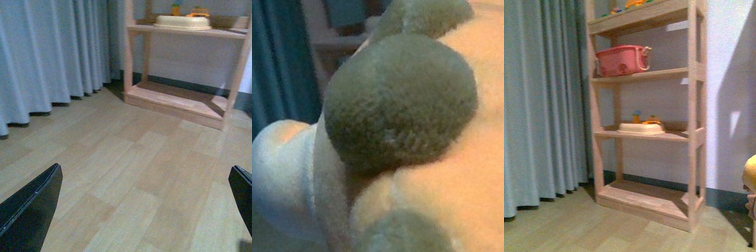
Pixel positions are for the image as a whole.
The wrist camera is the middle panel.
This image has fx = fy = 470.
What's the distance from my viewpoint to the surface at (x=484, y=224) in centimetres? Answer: 6.7
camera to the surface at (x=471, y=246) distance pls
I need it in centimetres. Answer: 6.6
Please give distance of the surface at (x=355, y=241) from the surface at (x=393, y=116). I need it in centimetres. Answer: 2.3
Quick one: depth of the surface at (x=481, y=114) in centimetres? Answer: 7.8
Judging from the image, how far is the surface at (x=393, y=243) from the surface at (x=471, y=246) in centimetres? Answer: 1.1
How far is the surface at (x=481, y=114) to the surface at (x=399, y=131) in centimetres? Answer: 1.6
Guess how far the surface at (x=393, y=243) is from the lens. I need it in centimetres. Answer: 6.6
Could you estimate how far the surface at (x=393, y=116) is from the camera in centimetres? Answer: 6.9
